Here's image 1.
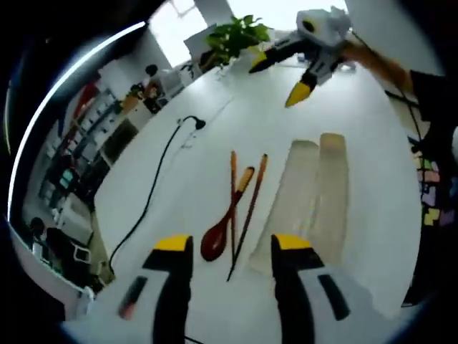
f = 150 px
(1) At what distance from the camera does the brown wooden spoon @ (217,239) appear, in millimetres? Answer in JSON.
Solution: {"answer_mm": 214}
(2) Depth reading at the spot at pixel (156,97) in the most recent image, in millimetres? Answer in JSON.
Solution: {"answer_mm": 2326}
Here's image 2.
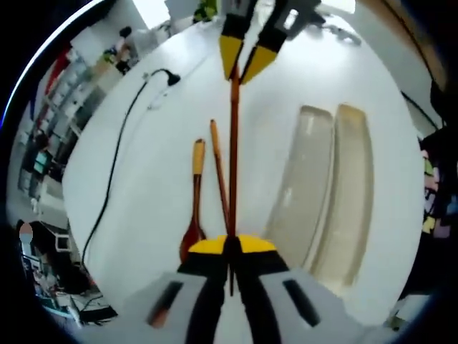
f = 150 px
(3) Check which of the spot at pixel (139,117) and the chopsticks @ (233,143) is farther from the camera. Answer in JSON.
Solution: {"answer": "spot at pixel (139,117)"}
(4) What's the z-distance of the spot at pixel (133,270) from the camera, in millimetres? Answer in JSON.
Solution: {"answer_mm": 156}
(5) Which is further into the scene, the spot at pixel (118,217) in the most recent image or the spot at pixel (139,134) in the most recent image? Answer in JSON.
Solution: {"answer": "spot at pixel (139,134) in the most recent image"}
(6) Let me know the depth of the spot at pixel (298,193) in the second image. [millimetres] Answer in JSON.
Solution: {"answer_mm": 155}
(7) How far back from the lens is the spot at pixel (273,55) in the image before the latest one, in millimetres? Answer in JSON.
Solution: {"answer_mm": 199}
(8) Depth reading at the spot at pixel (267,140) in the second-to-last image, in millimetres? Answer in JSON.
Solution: {"answer_mm": 316}
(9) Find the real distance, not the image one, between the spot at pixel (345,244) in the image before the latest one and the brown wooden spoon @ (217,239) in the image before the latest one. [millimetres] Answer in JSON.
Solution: {"answer_mm": 191}
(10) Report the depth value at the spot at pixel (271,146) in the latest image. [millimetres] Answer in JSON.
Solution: {"answer_mm": 184}
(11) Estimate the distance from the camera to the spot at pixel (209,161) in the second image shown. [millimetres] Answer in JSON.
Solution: {"answer_mm": 196}
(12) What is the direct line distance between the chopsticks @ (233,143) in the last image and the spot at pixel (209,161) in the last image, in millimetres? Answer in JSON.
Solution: {"answer_mm": 72}
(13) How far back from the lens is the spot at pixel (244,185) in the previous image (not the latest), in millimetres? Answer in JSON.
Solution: {"answer_mm": 262}
